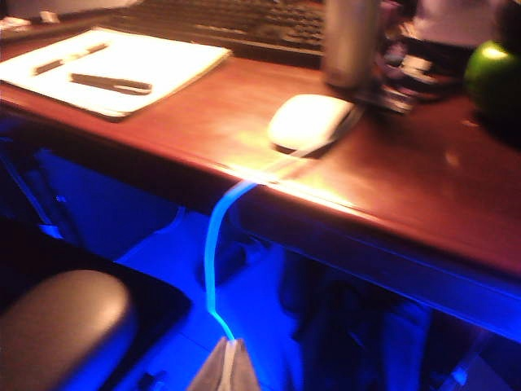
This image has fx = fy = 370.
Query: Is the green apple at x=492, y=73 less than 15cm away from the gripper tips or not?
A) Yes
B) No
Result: B
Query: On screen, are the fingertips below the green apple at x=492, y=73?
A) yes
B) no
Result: A
